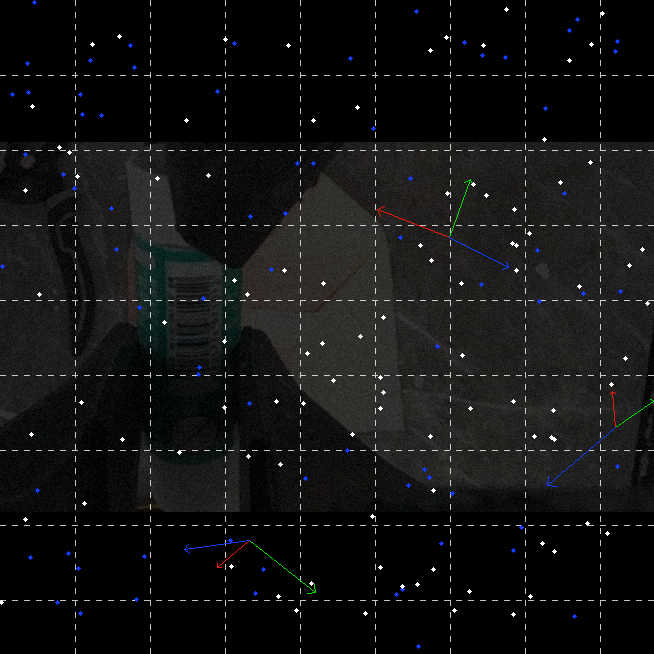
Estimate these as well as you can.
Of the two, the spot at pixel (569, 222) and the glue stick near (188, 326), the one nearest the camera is the glue stick near (188, 326).
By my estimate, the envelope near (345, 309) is 453 millimetres from the camera.
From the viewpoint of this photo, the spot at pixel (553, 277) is 475 millimetres away.
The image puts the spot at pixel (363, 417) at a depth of 446 millimetres.
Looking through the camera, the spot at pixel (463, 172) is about 478 millimetres away.
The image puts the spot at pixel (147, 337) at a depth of 126 millimetres.
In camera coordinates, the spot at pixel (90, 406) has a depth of 96 millimetres.
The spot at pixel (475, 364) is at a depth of 461 millimetres.
